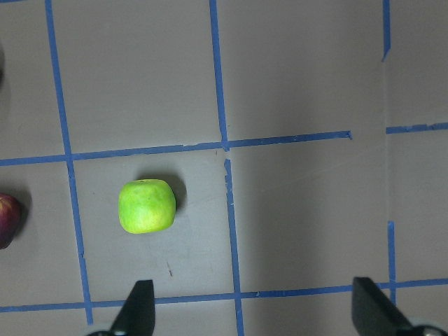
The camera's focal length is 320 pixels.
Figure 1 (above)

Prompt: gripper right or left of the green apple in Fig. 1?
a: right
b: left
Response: a

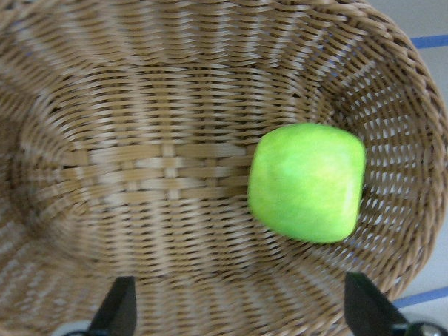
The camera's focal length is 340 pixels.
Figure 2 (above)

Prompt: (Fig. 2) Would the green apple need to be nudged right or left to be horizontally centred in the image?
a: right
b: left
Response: b

